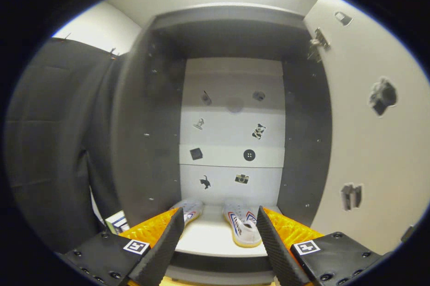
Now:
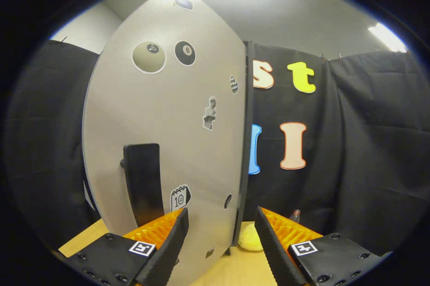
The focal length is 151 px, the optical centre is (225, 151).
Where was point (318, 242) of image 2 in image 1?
on the gripper
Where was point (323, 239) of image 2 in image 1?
on the gripper
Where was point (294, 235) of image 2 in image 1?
on the gripper
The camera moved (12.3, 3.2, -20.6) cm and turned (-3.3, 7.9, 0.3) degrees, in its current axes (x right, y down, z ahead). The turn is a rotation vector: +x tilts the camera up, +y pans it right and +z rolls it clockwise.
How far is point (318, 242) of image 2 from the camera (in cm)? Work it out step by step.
Same point in image 1: it moves with the camera, so can't triangulate
Depth ≈ 6.3 cm
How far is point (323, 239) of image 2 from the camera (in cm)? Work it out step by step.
Same point in image 1: it moves with the camera, so can't triangulate
Depth ≈ 6.4 cm
